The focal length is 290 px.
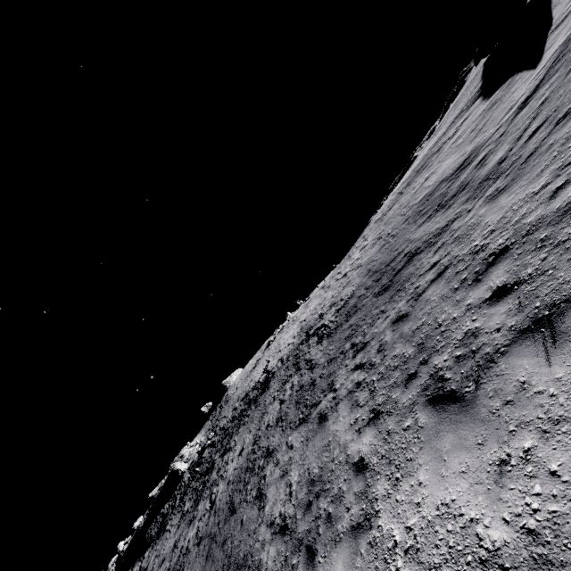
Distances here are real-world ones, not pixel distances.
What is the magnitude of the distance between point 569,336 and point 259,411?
20.5 metres

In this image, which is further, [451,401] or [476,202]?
[476,202]

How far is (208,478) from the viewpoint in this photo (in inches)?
943

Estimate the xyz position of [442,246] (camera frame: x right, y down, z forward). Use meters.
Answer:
(4.91, -1.22, 8.95)

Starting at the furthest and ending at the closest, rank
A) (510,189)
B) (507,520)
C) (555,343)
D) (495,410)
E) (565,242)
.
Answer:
(510,189) > (565,242) > (495,410) > (555,343) > (507,520)

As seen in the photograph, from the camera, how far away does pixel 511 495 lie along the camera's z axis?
103 inches

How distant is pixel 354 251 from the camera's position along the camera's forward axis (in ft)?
96.7

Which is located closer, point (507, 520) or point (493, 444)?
point (507, 520)

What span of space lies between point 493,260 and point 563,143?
9.15 ft

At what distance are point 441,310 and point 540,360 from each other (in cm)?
304

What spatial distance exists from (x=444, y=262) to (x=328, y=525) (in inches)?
263

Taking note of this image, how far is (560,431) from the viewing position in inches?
101

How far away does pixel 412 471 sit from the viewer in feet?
13.6

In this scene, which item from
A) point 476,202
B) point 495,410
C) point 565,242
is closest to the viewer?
point 495,410

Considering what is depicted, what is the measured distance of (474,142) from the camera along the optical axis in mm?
13789

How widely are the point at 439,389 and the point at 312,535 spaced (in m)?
4.21

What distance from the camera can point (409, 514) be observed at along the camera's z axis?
3670mm

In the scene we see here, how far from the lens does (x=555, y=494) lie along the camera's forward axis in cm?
230

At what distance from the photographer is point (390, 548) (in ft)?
11.9

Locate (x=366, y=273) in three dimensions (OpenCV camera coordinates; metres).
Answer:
(4.89, -0.73, 17.28)

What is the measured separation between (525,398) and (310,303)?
33308 mm

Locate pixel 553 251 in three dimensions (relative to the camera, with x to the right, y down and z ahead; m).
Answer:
(3.73, -0.48, 3.98)

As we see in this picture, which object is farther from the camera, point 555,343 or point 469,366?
point 469,366
